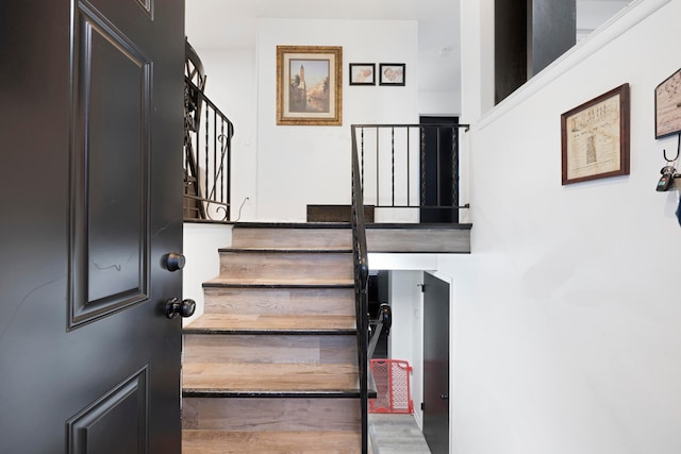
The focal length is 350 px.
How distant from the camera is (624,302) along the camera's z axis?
3.95 feet

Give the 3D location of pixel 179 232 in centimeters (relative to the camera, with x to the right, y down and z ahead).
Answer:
(-48, 2, 103)

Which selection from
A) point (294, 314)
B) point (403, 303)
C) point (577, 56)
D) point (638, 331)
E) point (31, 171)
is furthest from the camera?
point (403, 303)

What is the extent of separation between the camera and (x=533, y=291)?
1770mm

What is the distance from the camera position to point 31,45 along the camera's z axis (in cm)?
51

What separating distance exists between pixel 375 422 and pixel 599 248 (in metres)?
4.26

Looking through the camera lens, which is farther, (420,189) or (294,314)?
(420,189)

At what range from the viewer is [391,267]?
2811 mm

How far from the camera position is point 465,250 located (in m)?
2.70

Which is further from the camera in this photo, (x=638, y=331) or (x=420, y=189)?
(x=420, y=189)

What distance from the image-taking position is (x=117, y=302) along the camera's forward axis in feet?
2.37

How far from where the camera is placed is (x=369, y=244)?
9.04 ft

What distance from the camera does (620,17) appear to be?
122 centimetres

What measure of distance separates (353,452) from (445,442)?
2384 millimetres

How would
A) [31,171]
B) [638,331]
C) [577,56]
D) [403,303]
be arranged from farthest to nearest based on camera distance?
[403,303]
[577,56]
[638,331]
[31,171]

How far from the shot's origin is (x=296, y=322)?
2023mm

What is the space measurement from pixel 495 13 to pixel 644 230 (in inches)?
77.2

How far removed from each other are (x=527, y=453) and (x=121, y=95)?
2.31m

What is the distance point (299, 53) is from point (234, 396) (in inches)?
150

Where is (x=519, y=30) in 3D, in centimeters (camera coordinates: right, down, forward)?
(124, -137, 243)

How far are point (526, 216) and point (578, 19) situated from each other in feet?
11.4

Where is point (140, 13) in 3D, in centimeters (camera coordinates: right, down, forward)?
(-46, -50, 81)

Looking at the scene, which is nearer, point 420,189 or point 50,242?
point 50,242
